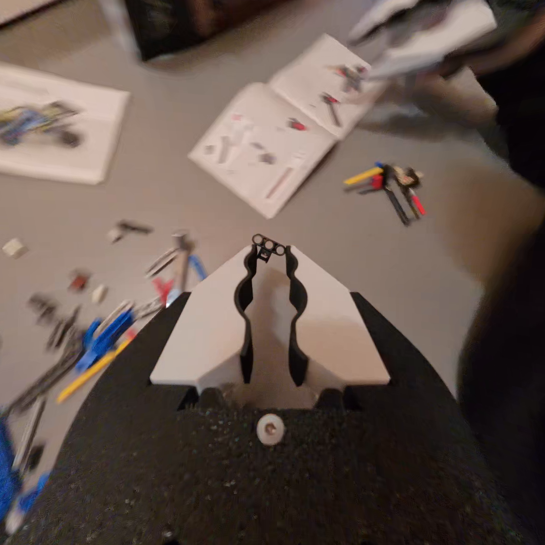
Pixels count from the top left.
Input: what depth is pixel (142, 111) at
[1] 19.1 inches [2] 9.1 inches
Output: [2] 9.1 inches
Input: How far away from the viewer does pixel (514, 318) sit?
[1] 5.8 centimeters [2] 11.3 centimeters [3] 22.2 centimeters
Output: [3] 22.2 centimeters
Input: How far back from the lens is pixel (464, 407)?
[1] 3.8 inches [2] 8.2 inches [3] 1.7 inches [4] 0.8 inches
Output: [2] 8.2 inches
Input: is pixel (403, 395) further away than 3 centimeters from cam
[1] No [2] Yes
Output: [2] Yes
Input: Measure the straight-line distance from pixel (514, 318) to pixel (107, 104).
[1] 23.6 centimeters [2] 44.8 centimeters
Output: [2] 44.8 centimeters
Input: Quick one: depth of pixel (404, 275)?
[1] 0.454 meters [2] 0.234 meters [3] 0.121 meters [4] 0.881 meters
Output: [2] 0.234 meters
